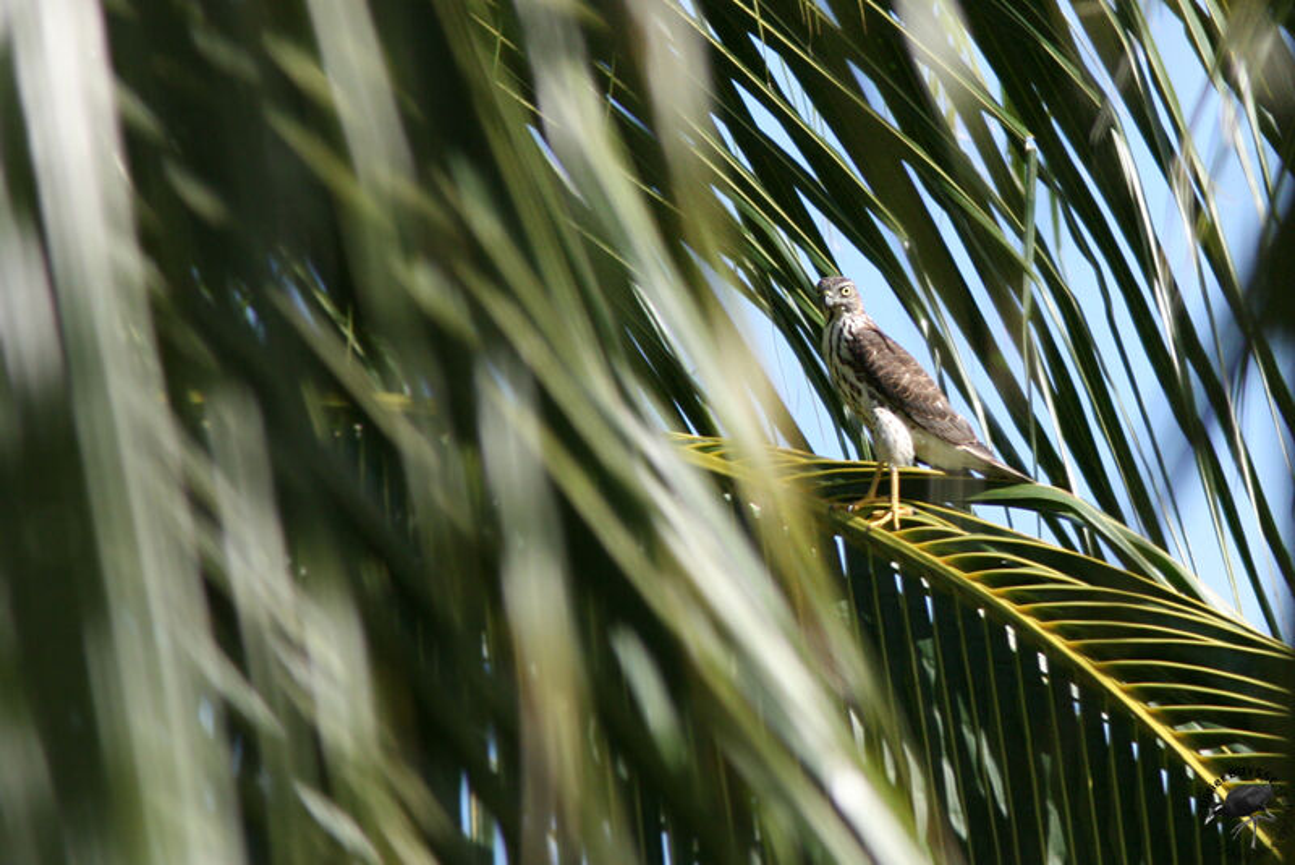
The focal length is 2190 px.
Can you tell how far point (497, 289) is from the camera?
99.0 cm
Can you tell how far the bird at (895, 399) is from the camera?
237.6 cm
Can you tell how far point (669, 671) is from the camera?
98.8 cm
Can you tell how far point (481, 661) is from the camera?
98.7 cm
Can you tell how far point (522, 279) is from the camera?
99.1 cm
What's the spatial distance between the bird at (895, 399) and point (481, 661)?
143.7 cm
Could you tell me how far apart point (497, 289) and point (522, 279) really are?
1.2 cm
